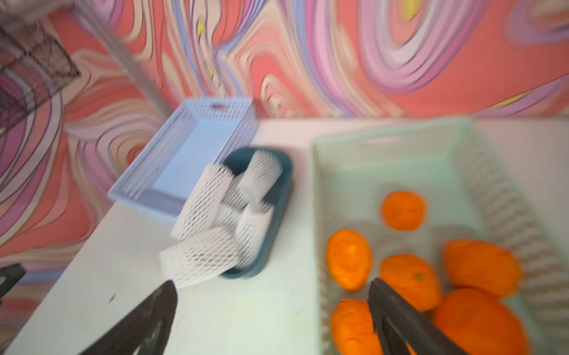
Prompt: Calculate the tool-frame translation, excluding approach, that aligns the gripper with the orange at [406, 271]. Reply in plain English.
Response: To center the orange at [406, 271] on the tool axis, the gripper moves 6.3 in to the right and 4.6 in down.

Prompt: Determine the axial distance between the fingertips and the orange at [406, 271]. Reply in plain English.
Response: Something like 4.3 in.

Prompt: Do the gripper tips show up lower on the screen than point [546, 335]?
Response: No.

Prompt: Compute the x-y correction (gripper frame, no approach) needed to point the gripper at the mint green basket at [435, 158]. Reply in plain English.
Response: It's 11.8 in to the right and 2.0 in down in the gripper's frame.

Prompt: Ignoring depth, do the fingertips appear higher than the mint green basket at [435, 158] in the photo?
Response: No.

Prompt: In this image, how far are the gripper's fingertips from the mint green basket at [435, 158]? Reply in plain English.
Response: 16.6 in.

